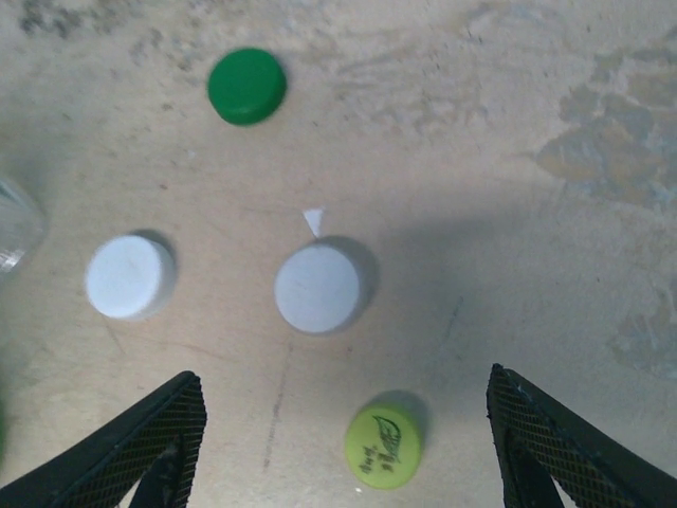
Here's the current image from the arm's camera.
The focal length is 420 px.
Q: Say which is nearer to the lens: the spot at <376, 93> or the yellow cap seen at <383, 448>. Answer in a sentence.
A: Comparing the spot at <376, 93> and the yellow cap seen at <383, 448>, the smaller distance from the camera belongs to the yellow cap seen at <383, 448>.
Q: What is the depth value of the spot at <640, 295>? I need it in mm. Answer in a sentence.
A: The camera is separated from the spot at <640, 295> by 164 millimeters.
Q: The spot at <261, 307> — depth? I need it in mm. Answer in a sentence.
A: The spot at <261, 307> lies at roughly 187 millimeters from the camera.
